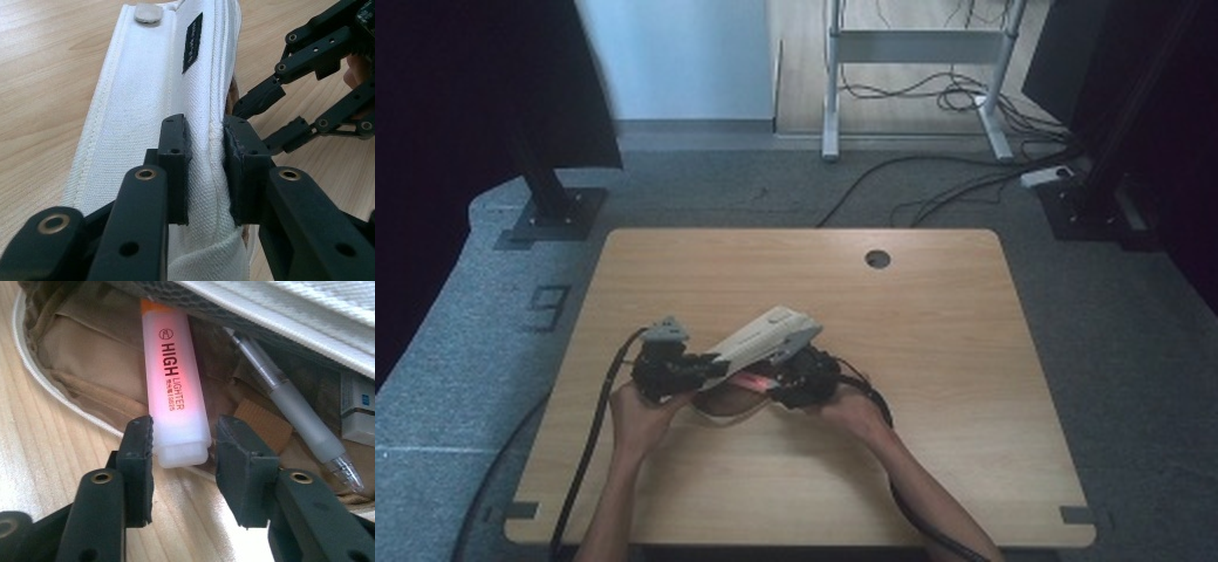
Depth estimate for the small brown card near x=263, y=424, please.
About 119 millimetres
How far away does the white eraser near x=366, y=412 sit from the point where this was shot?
About 127 millimetres
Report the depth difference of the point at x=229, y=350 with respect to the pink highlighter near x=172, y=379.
About 42 millimetres
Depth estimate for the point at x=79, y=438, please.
About 122 millimetres
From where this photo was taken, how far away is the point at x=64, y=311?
About 136 millimetres
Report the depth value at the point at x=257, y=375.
About 130 millimetres
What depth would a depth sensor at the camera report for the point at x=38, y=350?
About 128 millimetres
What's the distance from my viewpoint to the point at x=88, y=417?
About 117 millimetres
